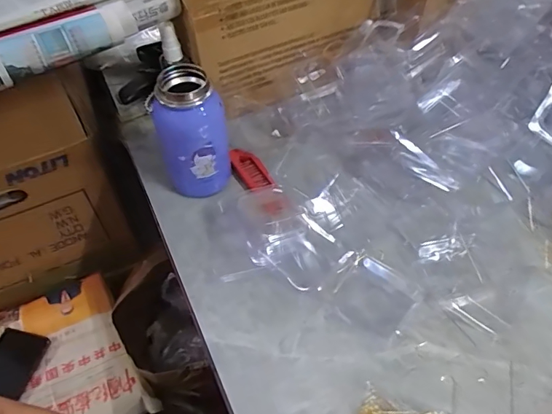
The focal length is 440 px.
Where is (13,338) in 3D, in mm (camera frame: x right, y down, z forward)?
(-420, 210, 706)

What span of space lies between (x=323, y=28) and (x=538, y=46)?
0.861ft

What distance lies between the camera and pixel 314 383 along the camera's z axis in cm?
39.4

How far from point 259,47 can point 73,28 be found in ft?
0.723

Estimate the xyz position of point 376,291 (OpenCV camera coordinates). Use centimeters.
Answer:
(10.2, 8.5, 44.8)

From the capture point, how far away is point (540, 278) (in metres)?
0.455

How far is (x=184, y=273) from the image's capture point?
47.0 cm

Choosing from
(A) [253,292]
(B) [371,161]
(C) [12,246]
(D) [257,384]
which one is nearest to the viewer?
(D) [257,384]

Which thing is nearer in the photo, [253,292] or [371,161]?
[253,292]

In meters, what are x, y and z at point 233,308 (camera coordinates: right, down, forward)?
(-0.042, 0.101, 0.437)

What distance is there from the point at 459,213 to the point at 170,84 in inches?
13.57

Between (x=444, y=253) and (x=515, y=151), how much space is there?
15.6 cm

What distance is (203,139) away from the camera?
46.1 cm

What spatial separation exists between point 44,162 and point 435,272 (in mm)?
528

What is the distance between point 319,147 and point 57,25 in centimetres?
32.1

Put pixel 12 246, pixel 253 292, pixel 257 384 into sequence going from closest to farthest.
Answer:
pixel 257 384
pixel 253 292
pixel 12 246

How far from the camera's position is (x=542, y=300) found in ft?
1.441

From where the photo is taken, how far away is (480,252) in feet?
1.543

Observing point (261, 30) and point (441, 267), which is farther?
point (261, 30)

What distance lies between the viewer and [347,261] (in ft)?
1.531

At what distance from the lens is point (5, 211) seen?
0.647m

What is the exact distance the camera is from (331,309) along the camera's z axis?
0.437m

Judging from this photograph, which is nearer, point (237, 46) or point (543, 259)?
point (543, 259)
